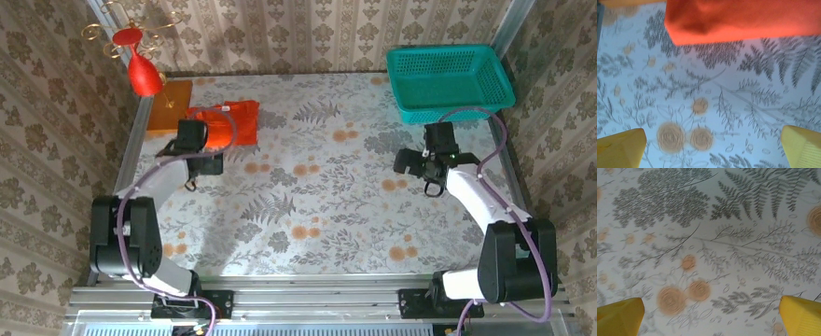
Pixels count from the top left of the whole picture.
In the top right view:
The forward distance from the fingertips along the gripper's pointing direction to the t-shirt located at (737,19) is 8.1 centimeters.
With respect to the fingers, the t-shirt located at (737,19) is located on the right.
